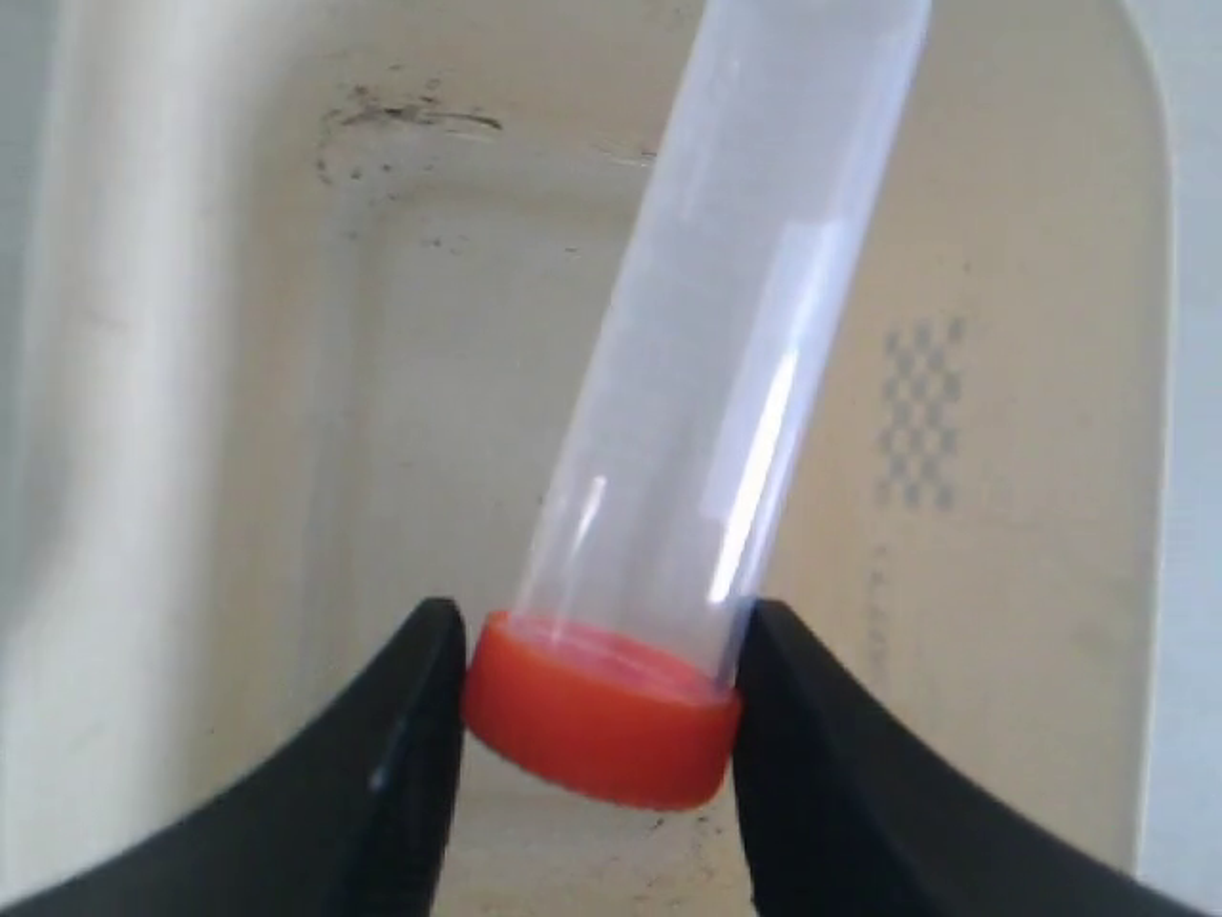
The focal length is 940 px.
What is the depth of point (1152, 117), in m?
0.156
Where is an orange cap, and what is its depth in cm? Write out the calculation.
Position in the image: (602, 713)
Endpoints: (470, 670), (728, 756)
Apparent size = sqrt((728 - 470)**2 + (756 - 670)**2) = 272 px
Real size ~ 3.0 cm
Distance = focal length * real size / apparent size = 940 * 3.0 / 272 = 10.4 cm
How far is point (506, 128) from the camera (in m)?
0.275
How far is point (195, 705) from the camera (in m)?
0.231
